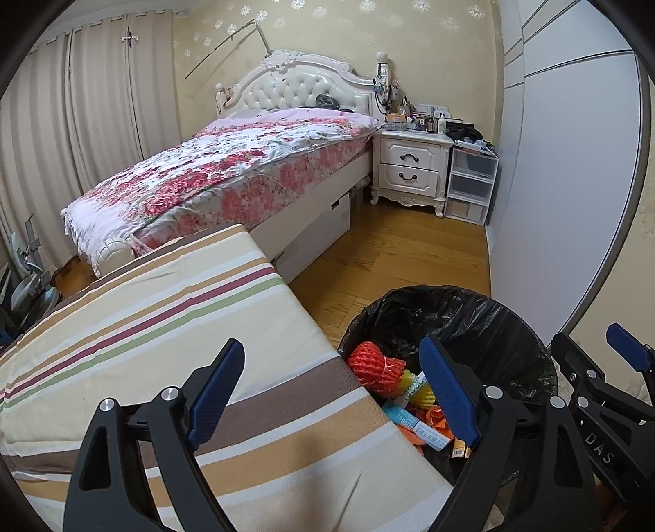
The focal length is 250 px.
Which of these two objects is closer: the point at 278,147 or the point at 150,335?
the point at 150,335

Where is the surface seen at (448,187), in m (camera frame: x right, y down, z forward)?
(0.794, -0.592, 1.494)

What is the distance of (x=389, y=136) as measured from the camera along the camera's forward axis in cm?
142.9

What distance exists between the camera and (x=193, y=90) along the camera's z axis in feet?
7.000

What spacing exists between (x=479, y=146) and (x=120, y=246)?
5.802 feet

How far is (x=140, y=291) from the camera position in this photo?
0.796 feet

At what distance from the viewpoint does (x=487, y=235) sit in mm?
1424

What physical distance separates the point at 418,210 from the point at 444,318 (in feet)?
5.172

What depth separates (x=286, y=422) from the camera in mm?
140

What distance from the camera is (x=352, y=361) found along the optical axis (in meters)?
0.258

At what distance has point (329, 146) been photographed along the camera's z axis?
1.058 m

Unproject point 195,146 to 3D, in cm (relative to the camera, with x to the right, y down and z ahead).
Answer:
(-88.3, -83.7, 130.0)

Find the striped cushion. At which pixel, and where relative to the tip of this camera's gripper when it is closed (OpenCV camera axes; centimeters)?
(135, 323), offset (-20.9, 1.7, 7.4)

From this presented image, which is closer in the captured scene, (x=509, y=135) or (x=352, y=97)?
(x=509, y=135)

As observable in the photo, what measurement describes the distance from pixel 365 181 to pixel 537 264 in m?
1.296

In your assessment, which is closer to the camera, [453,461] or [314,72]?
[453,461]

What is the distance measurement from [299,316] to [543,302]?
25.12 inches

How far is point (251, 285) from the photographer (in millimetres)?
239
